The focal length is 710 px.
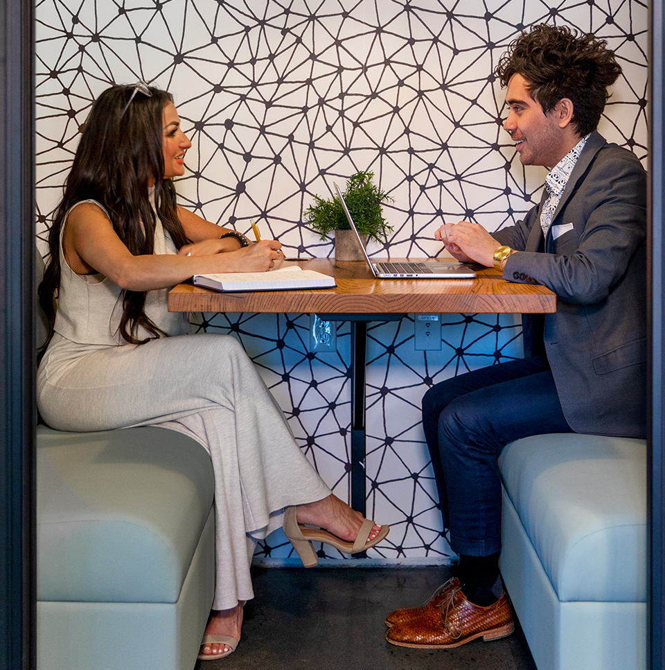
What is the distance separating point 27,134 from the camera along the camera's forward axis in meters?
1.04

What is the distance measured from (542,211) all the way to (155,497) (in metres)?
1.23

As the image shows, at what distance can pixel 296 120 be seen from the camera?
2186mm

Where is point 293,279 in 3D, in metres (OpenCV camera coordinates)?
(-0.08, -0.12, 1.52)

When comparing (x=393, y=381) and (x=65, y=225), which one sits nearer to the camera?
(x=65, y=225)

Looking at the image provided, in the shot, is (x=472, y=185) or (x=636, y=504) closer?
(x=636, y=504)

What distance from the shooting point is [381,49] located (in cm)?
216

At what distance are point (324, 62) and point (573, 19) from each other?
76 centimetres

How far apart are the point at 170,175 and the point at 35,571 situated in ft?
3.92

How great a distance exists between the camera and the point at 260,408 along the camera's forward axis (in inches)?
67.4

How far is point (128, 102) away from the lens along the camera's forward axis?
187 cm

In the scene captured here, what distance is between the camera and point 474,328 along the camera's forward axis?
2.24 m

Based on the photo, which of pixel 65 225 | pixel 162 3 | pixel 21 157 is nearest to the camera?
pixel 21 157

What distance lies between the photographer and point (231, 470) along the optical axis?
166 cm

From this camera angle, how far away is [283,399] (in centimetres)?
228

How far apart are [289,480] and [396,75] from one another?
1.26m

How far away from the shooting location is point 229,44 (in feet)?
7.08

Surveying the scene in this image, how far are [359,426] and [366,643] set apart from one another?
580 mm

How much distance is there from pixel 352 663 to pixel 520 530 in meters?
0.52

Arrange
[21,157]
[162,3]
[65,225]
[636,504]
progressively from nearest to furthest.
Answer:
[21,157] < [636,504] < [65,225] < [162,3]

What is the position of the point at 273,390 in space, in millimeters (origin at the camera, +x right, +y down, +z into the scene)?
(-190, 176, 2271)

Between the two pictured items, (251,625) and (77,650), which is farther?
(251,625)

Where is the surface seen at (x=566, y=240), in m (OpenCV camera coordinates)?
(0.57, -0.23, 1.74)
